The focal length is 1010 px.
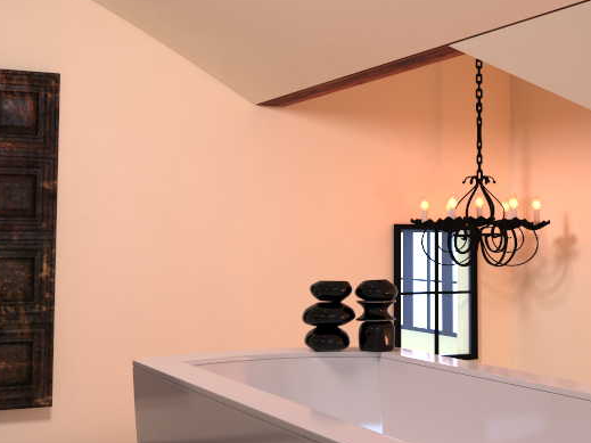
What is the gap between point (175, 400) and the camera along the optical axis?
7.74 feet

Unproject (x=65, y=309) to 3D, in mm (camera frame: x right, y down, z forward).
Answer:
(-896, 341, 3988)

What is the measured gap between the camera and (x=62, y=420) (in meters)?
3.99

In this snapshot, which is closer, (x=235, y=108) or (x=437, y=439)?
(x=437, y=439)

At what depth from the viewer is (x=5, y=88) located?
385 centimetres

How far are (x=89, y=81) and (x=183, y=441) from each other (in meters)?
2.11

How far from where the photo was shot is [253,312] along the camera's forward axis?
14.1ft

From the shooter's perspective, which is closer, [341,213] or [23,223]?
[23,223]

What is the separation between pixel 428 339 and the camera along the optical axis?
4.67m

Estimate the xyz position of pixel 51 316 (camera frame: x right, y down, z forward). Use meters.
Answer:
(-0.93, 0.36, 3.90)

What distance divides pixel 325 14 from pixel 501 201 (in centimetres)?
198

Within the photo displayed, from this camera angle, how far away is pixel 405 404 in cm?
276

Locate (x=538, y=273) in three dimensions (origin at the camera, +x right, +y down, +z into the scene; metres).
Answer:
(1.13, 0.24, 4.68)

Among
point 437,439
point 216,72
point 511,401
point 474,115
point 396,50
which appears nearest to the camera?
point 511,401

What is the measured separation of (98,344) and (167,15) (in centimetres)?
132

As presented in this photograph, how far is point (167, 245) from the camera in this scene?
4157mm

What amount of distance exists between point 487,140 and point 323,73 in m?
1.46

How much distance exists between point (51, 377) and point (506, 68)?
2.13 meters

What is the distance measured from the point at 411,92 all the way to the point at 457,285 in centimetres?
93

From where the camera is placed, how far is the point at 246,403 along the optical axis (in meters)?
1.98

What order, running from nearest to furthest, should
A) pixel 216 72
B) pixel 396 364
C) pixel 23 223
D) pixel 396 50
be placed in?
pixel 396 364 < pixel 396 50 < pixel 23 223 < pixel 216 72

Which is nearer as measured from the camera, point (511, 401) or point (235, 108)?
point (511, 401)

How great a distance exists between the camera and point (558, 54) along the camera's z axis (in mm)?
2605
